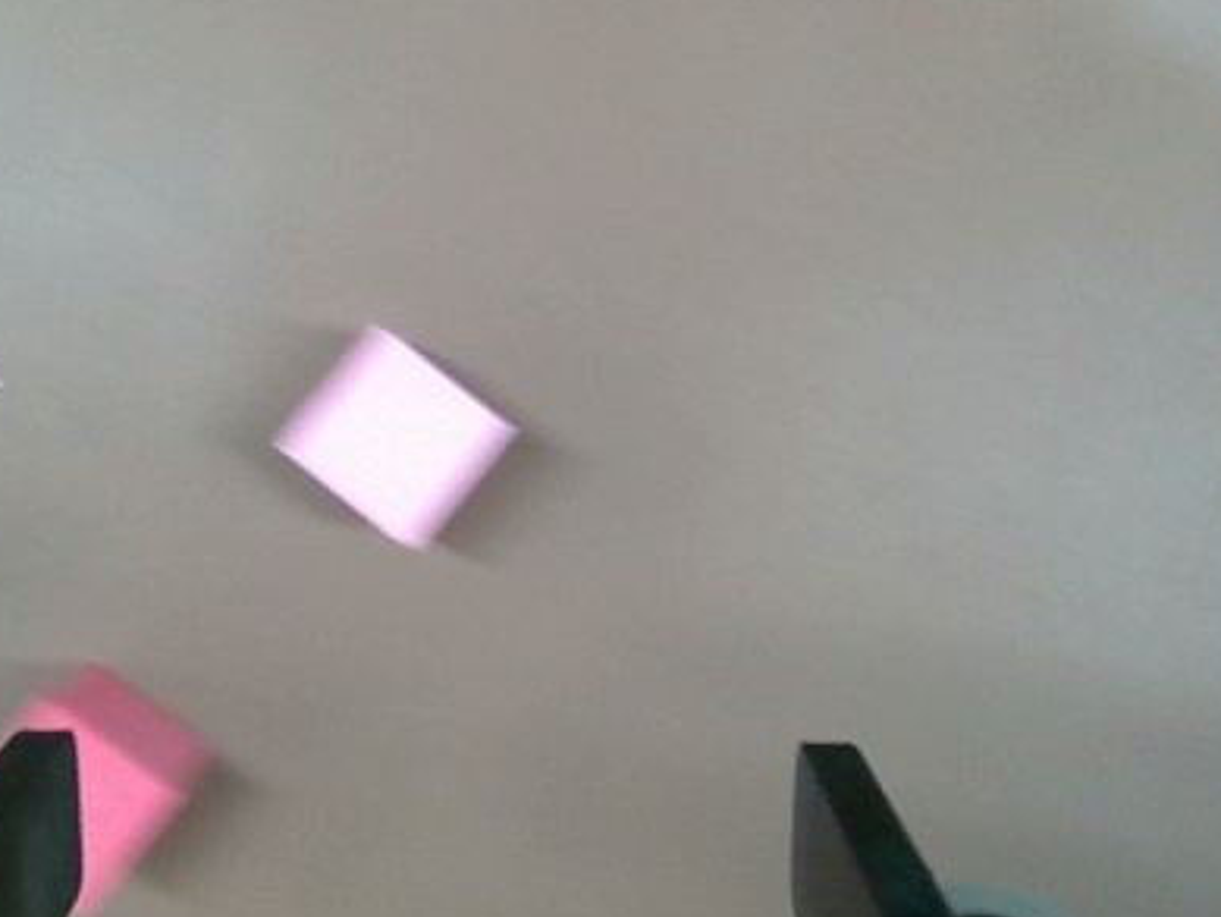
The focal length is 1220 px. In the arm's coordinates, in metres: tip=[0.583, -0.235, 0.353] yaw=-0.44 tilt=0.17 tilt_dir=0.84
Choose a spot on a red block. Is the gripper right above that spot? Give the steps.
Red block: pixel (114, 767)
Spot straight below the gripper: (453, 554)
Error right in the image ≈ -0.127 m
Error up in the image ≈ -0.071 m
Image right, in the arm's axes = (cos(yaw), sin(yaw)) = (cos(-0.44), sin(-0.44)) = (0.905, -0.426)
Image up, in the arm's axes = (-sin(yaw), cos(yaw)) = (0.426, 0.905)
Move = error right * image right + error up * image up = -0.127 * (0.905, -0.426) + (-0.071) * (0.426, 0.905) = (-0.145, -0.010) m
Goal = tip + move = (0.583, -0.235) + (-0.145, -0.010) = (0.438, -0.245) m
Length of the move = sqrt((-0.145)^2 + (-0.010)^2) = 0.145 m
Lined up (within 0.02 m)? 0.145 >= 0.02, so no
